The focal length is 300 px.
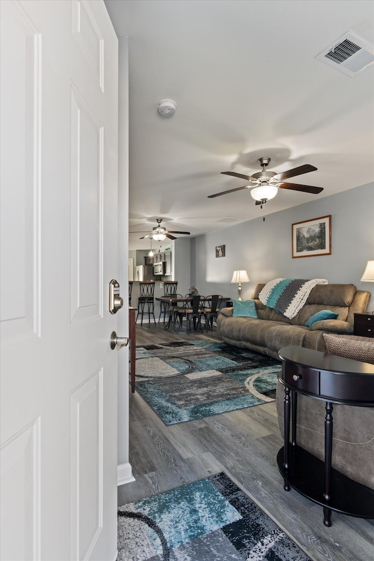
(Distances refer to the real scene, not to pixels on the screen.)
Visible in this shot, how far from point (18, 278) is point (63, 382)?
286mm

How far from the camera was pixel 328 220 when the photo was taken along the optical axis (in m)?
4.86

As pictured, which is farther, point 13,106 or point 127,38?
point 127,38

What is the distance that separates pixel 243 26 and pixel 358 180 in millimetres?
3303

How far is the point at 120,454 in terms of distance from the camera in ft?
5.45

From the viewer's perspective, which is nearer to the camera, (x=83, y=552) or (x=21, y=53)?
(x=21, y=53)

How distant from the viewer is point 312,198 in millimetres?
5043

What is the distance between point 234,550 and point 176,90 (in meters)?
2.72

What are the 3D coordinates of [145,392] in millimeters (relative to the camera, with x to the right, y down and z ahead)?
(-416, 1136, 2994)

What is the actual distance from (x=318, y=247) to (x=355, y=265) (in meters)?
0.76

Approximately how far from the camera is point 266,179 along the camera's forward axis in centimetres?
338

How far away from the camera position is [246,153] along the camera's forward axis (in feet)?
10.8

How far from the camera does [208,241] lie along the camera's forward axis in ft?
27.6

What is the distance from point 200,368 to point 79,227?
3.35 metres

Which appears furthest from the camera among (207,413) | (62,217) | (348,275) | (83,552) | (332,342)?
(348,275)

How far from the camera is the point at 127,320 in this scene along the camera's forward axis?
1.71 metres

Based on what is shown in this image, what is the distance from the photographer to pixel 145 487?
1615mm

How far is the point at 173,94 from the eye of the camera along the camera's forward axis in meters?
2.25

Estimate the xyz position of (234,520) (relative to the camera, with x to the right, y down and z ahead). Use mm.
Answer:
(218, 1117, 1377)

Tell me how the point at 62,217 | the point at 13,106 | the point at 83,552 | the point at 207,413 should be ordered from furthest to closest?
the point at 207,413 → the point at 83,552 → the point at 62,217 → the point at 13,106

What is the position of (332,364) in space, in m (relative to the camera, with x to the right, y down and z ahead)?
(0.69, 0.40, 1.41)

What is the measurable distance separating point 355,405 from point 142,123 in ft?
8.69
